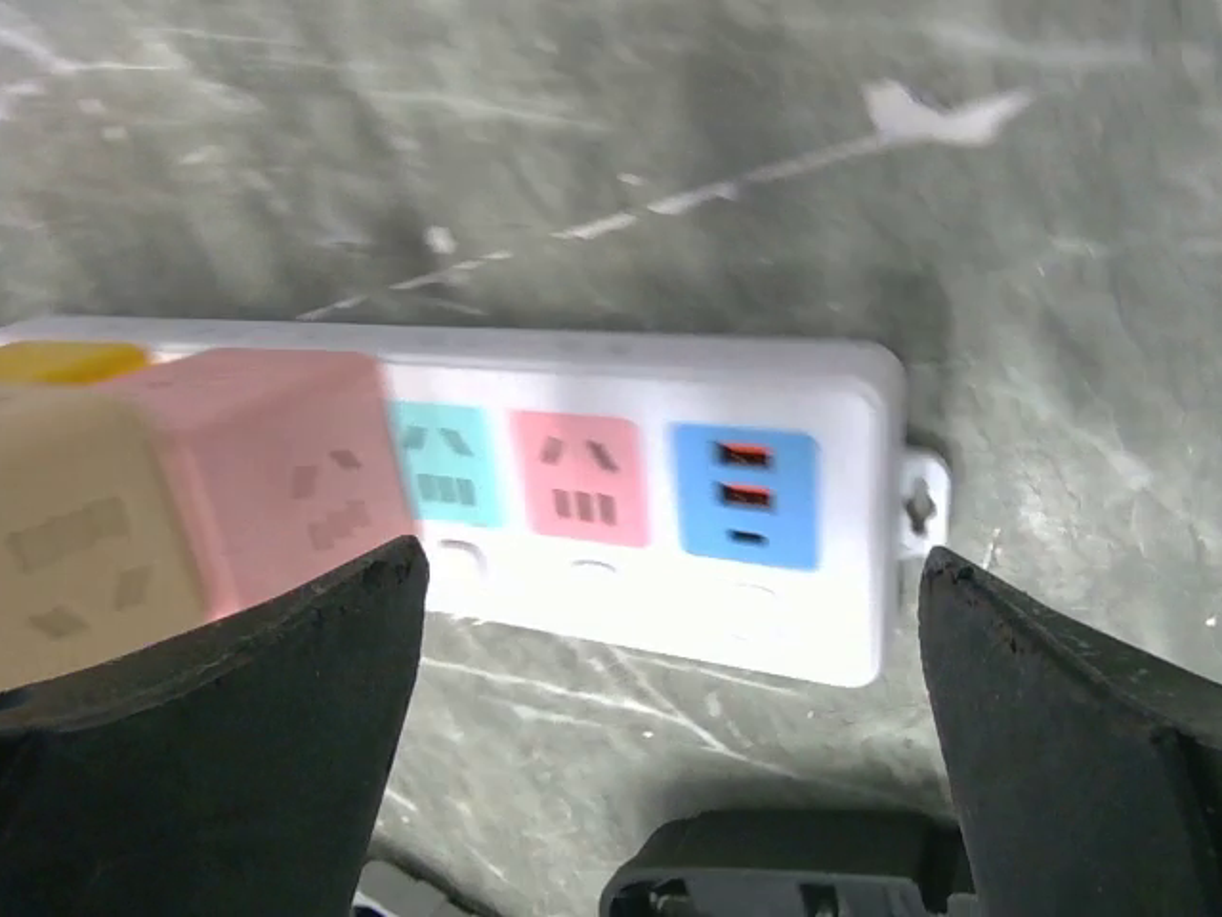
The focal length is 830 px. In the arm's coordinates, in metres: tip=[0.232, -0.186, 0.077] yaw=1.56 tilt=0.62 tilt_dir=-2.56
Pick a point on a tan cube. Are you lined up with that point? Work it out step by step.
Tan cube: pixel (48, 574)
Going straight down, the gripper lands at: (750, 475)
Gap right in the image ≈ -0.100 m
Gap up in the image ≈ -0.001 m
Image right, in the arm's axes = (cos(yaw), sin(yaw)) = (cos(1.56), sin(1.56)) = (0.011, 1.000)
Image up, in the arm's axes = (-sin(yaw), cos(yaw)) = (-1.000, 0.011)
Move = gap right × image right + gap up × image up = -0.100 × (0.011, 1.000) + (-0.001) × (-1.000, 0.011) = (0.000, -0.100) m
Target = tip + move = (0.232, -0.186) + (0.000, -0.100) = (0.232, -0.286) m
Length of the move = √(0.000² + (-0.100)²) = 0.100 m
Lined up (within 0.02 m)? 0.100 ≥ 0.02, so no
